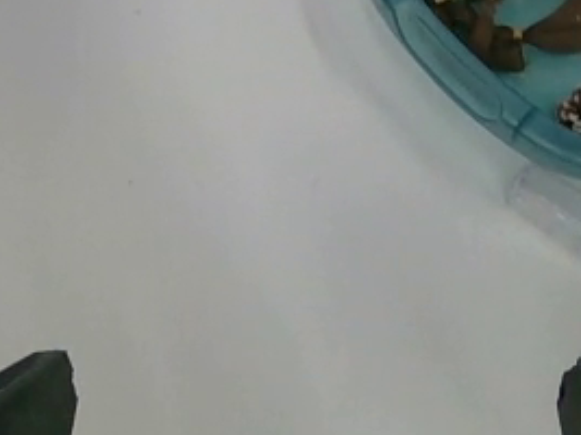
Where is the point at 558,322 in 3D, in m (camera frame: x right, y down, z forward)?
(0.148, 0.058, 0.464)

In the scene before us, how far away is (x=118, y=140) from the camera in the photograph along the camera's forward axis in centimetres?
55.2

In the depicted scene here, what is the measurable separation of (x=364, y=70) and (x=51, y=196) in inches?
8.42

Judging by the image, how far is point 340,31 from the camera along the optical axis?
0.551 meters

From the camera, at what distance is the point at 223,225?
1.702ft

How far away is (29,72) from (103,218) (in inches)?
4.86

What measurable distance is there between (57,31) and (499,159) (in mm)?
308

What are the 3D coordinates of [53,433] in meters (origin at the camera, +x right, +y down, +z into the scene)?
(-0.040, 0.036, 0.140)

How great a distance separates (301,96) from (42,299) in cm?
20.4

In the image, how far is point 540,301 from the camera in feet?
1.543

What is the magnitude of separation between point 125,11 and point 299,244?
0.209 m

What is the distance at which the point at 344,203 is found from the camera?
1.675 ft

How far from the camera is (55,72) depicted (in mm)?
577

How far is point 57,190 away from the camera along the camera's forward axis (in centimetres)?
54.6

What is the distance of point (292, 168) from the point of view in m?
0.524

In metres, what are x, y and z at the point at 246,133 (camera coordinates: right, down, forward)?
(-0.027, -0.052, 0.537)

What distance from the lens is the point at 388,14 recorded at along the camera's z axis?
0.462m

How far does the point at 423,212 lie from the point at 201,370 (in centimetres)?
15.9
